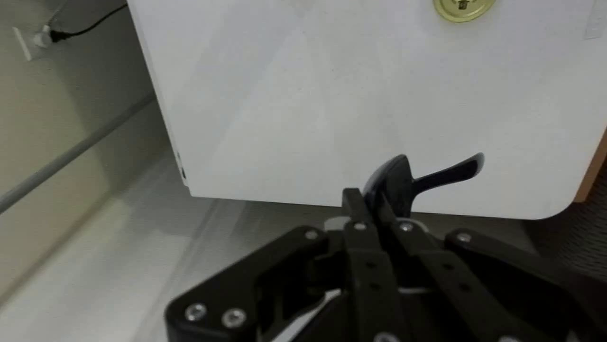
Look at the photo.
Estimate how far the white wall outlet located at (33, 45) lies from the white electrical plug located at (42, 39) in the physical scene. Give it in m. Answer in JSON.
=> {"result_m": 0.022}
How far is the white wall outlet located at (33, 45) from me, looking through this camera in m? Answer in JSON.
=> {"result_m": 0.768}
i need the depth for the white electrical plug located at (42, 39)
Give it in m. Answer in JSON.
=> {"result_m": 0.775}
